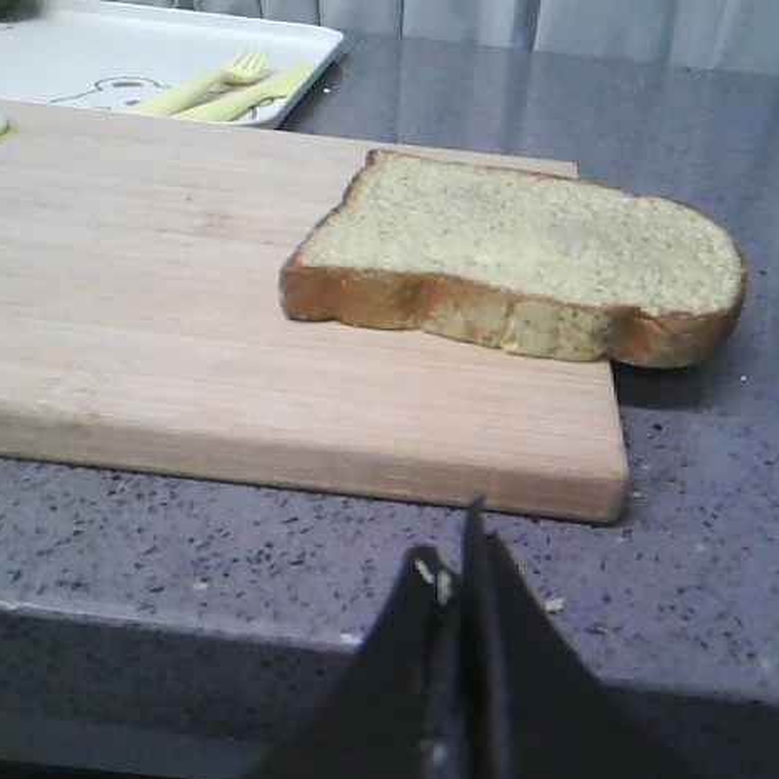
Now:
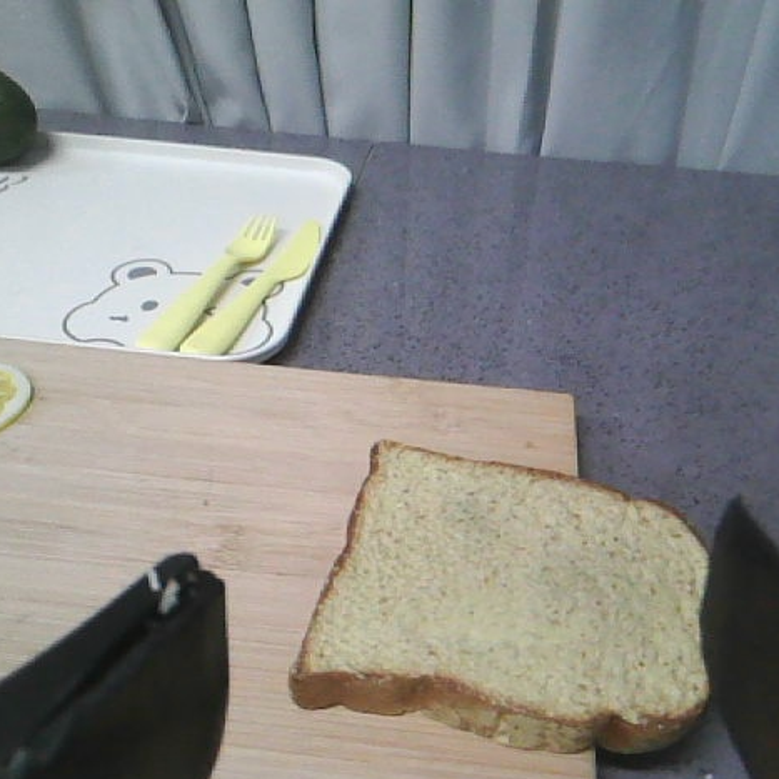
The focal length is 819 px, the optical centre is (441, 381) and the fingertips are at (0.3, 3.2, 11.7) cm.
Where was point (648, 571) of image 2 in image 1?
[662, 235]
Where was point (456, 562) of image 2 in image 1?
[459, 217]
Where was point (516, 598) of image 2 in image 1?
[524, 239]
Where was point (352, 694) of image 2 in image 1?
[349, 296]
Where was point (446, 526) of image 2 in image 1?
[448, 198]
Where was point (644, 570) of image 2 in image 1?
[658, 234]
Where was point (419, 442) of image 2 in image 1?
[418, 154]
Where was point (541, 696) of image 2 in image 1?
[554, 292]
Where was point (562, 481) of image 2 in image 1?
[570, 181]
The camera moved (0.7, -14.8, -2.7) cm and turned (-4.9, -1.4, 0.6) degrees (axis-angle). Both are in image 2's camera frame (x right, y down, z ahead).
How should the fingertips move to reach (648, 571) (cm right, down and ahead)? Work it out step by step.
Same point in image 1: (662, 235)
Lens distortion: small
With the camera's turn undone = (662, 235) rotated by (4.9, 1.4, -0.6) degrees = (686, 158)
Shift in y = 158 - 571 = -413 px
Pixels from centre = 158 - 381 = -223 px
Depth = (focal length * move down - pixels from centre * move ahead) / shift = (819 * (-14.8) - (-223) * (-2.7)) / (-413) = (-12121.2 - 602.1) / (-413) = -12723.3 / (-413) = 30.8 cm
Right of the camera = (x - centre x) * depth / focal length = (648 - 441) * 30.8 / 819 = 7.8 cm
Down from the camera = (y - centre y) * depth / focal length = (571 - 381) * 30.8 / 819 = 7.1 cm
From the fingertips = (right, down, depth) - fingertips = (7.8, 7.1, 30.8) - (0.3, 3.2, 11.7) = (7.5, 3.9, 19.1) cm
Between the fingers? no
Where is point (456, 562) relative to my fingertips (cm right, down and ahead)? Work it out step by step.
Same point in image 1: (459, 217)
Lens distortion: small
With the camera's turn undone = (459, 217) rotated by (4.9, 1.4, -0.6) degrees = (478, 142)
Shift in y = 142 - 562 = -420 px
Pixels from centre = 142 - 381 = -239 px
Depth = (focal length * move down - pixels from centre * move ahead) / shift = (819 * (-14.8) - (-239) * (-2.7)) / (-420) = (-12121.2 - 645.3) / (-420) = -12766.5 / (-420) = 30.4 cm
Right of the camera = (x - centre x) * depth / focal length = (456 - 441) * 30.4 / 819 = 0.6 cm
Down from the camera = (y - centre y) * depth / focal length = (562 - 381) * 30.4 / 819 = 6.7 cm
From the fingertips = (right, down, depth) - fingertips = (0.6, 6.7, 30.4) - (0.3, 3.2, 11.7) = (0.3, 3.5, 18.7) cm
Between the fingers? no
